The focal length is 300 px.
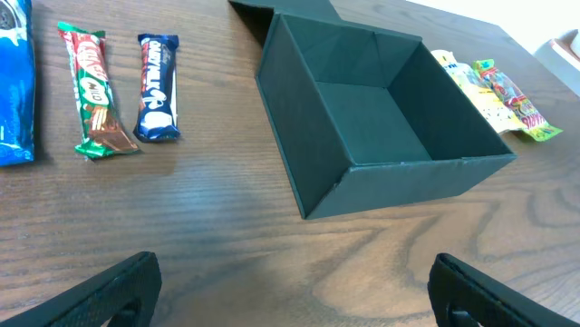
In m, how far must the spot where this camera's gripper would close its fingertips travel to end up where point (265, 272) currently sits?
0.126

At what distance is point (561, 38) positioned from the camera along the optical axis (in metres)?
1.016

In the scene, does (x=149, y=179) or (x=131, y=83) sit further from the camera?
(x=131, y=83)

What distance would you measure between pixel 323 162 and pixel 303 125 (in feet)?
0.135

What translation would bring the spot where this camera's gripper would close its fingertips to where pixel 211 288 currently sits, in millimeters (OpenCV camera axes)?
(-52, 48, 98)

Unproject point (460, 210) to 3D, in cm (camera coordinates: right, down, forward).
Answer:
(18.8, 5.2, 32.5)

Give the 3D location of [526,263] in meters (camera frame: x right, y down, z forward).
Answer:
(0.250, 0.107, 0.311)

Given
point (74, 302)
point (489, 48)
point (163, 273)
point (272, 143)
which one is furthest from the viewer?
point (489, 48)

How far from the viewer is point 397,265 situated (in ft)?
0.831

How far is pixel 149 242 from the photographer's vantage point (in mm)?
196

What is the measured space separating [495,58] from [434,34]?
0.179m

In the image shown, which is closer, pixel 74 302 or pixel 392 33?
pixel 74 302

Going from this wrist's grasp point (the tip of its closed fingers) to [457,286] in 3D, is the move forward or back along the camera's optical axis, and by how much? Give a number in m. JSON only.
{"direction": "back", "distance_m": 0.017}

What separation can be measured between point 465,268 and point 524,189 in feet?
1.366

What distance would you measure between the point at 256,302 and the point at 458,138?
26.8cm

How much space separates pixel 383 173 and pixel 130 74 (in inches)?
9.61

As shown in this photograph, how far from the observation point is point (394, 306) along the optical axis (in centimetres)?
23.0

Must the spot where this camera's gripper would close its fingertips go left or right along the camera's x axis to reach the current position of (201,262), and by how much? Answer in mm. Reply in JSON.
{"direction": "left", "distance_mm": 61}

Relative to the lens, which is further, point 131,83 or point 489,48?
point 489,48

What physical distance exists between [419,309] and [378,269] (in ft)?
0.143

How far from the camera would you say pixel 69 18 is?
0.290 metres

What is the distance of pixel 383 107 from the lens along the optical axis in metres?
0.385

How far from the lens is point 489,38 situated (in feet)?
2.518

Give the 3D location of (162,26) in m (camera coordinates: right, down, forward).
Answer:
(-0.147, -0.156, 0.333)

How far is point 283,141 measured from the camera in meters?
0.275

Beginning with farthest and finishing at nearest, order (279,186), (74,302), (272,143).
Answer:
(272,143) → (279,186) → (74,302)

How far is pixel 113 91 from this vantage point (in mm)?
257
